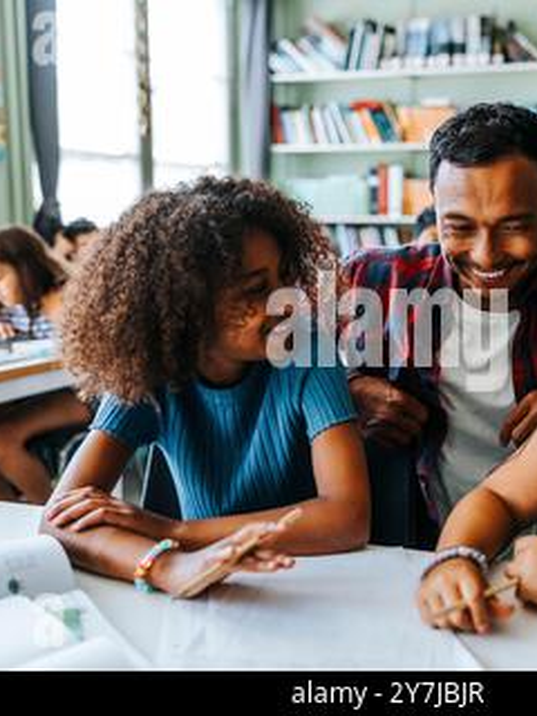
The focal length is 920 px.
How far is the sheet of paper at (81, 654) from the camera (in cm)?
81.9
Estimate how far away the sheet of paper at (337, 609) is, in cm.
91.2
